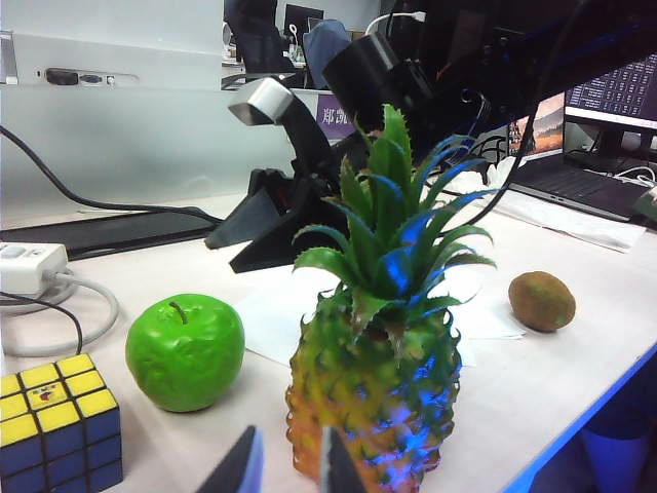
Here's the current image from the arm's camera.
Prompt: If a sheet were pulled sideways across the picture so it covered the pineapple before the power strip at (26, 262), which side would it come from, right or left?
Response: right

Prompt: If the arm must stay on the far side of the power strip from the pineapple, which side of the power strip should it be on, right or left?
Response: left

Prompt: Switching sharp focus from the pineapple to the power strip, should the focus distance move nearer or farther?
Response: farther

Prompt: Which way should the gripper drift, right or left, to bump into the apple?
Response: left

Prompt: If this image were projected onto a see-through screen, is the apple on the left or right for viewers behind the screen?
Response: right

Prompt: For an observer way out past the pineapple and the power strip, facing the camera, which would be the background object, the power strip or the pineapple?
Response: the pineapple

